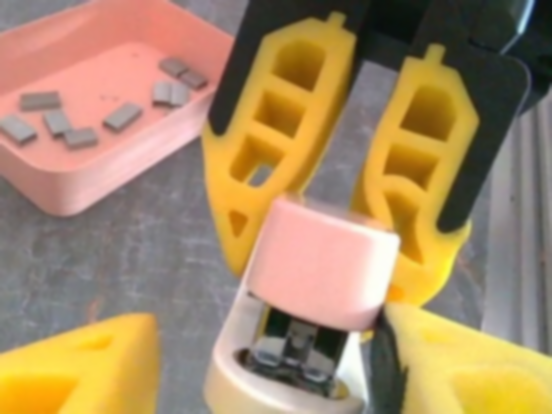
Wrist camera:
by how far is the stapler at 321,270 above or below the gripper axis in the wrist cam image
0.3 inches up in the tool frame.
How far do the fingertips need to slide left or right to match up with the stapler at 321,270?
That's 0.4 inches right.
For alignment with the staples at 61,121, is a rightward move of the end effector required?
no
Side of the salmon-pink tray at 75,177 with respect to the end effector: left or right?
Left, no doubt.
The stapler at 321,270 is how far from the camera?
It's 3.8 inches away.
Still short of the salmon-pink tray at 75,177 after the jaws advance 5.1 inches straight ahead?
yes
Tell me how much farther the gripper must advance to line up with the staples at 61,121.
The staples at 61,121: 10.3 inches.
